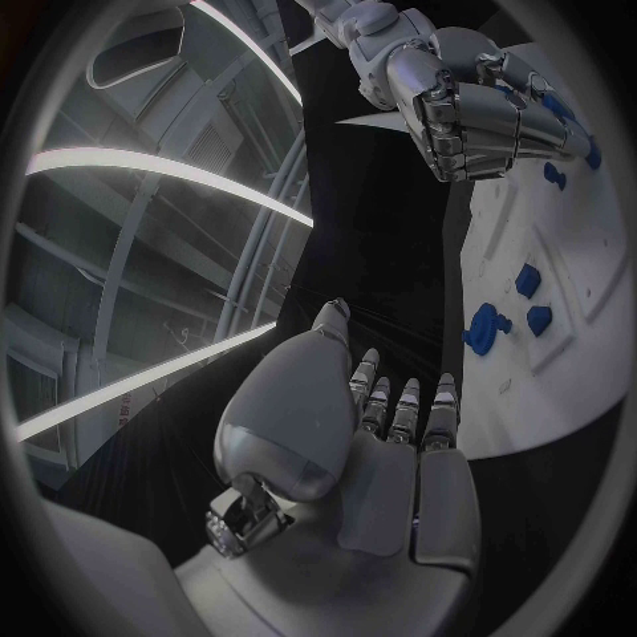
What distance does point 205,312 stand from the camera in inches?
87.71

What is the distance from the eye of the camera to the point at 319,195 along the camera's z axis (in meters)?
1.58

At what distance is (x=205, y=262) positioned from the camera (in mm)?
1976

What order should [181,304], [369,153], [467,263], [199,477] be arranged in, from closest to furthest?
[467,263] < [199,477] < [369,153] < [181,304]

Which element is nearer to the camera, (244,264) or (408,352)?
(408,352)

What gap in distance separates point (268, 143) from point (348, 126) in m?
2.12

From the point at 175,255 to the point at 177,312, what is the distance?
65.8 cm

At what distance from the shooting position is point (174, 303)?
1839mm

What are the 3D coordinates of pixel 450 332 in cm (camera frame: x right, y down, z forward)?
(28.6, 2.2, 33.4)

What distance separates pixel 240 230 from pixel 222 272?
68.6 centimetres

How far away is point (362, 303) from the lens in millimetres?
1347

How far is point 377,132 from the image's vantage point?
37.40 inches

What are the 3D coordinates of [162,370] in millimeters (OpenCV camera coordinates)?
(-1594, 414, 1360)

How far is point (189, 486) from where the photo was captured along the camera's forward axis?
47.1 centimetres

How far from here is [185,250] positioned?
5.721 feet

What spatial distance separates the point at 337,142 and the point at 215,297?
220.3 cm

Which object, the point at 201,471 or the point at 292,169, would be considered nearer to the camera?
the point at 201,471

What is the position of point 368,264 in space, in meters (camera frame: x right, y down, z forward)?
(0.396, -0.368, 1.434)

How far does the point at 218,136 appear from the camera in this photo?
178.8 centimetres

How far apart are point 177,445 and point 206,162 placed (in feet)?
8.67

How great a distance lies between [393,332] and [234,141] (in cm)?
301.2

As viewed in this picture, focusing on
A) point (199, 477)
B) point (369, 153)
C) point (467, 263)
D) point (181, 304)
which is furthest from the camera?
point (181, 304)

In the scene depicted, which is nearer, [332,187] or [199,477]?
[199,477]
